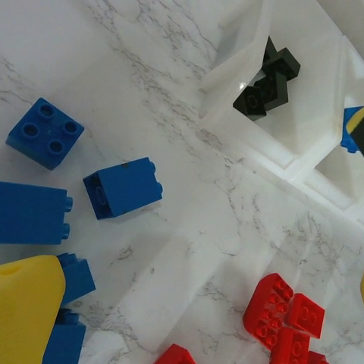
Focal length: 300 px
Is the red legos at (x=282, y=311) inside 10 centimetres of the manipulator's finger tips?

no

